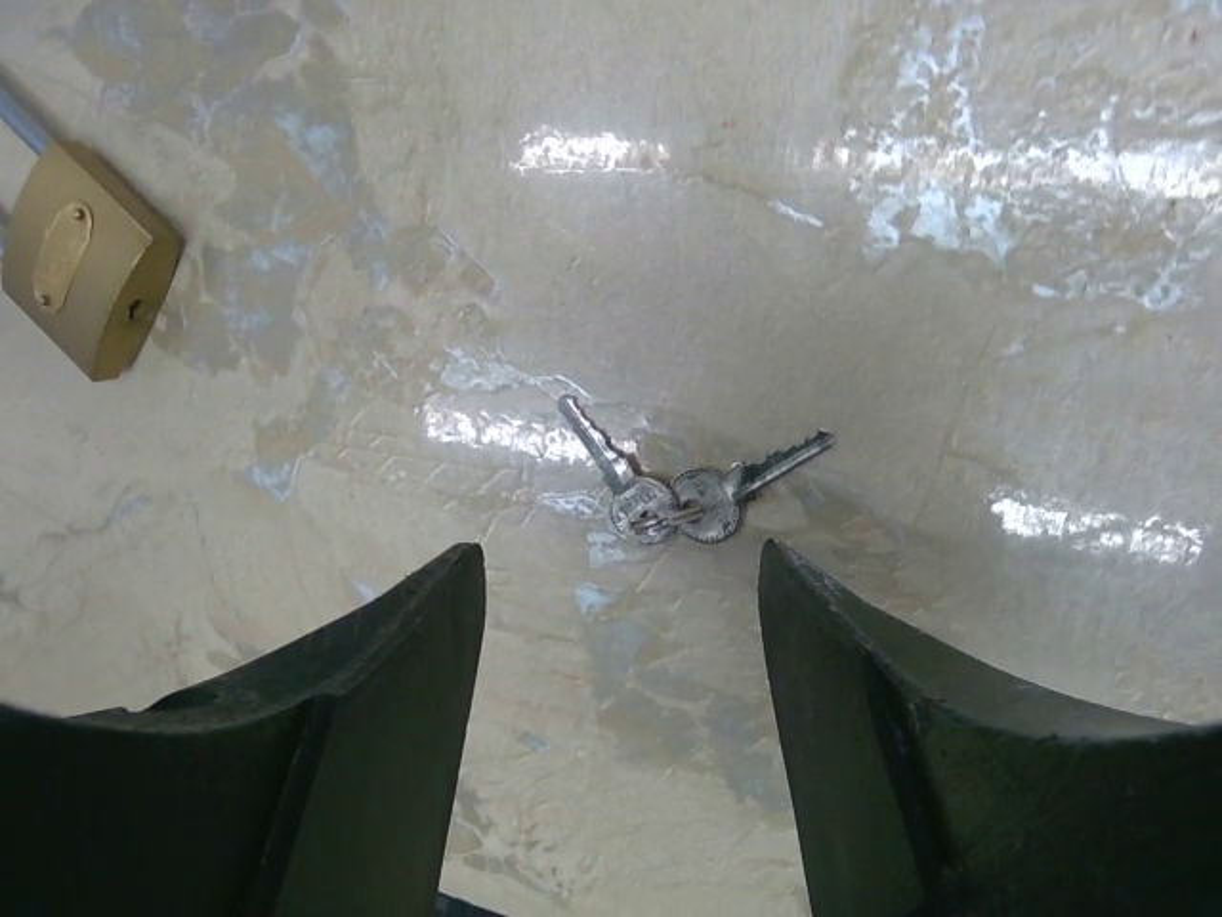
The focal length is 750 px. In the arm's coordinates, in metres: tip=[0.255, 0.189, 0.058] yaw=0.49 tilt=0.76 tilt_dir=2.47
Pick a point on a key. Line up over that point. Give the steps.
Key: at (707, 488)
Spot straight below the gripper: (685, 507)
Offset right in the image ≈ 0.006 m
Offset up in the image ≈ 0.006 m
Image right, in the arm's axes = (cos(yaw), sin(yaw)) = (cos(0.49), sin(0.49)) = (0.882, 0.471)
Image up, in the arm's axes = (-sin(yaw), cos(yaw)) = (-0.471, 0.882)
Move = offset right × image right + offset up × image up = 0.006 × (0.882, 0.471) + 0.006 × (-0.471, 0.882) = (0.002, 0.008) m
New position = tip + move = (0.255, 0.189) + (0.002, 0.008) = (0.257, 0.197) m
Length of the move = √(0.002² + 0.008²) = 0.008 m
Lined up already (within 0.02 m)? 0.008 < 0.02, so yes
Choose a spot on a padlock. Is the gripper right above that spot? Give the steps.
Padlock: at (90, 253)
Spot straight below the gripper: (685, 507)
Offset right in the image ≈ -0.175 m
Offset up in the image ≈ 0.066 m
Image right, in the arm's axes = (cos(yaw), sin(yaw)) = (cos(0.49), sin(0.49)) = (0.882, 0.471)
Image up, in the arm's axes = (-sin(yaw), cos(yaw)) = (-0.471, 0.882)
Move = offset right × image right + offset up × image up = -0.175 × (0.882, 0.471) + 0.066 × (-0.471, 0.882) = (-0.185, -0.024) m
New position = tip + move = (0.255, 0.189) + (-0.185, -0.024) = (0.070, 0.165) m
Length of the move = √((-0.185)² + (-0.024)²) = 0.187 m
Lined up (within 0.02 m)? 0.187 ≥ 0.02, so no
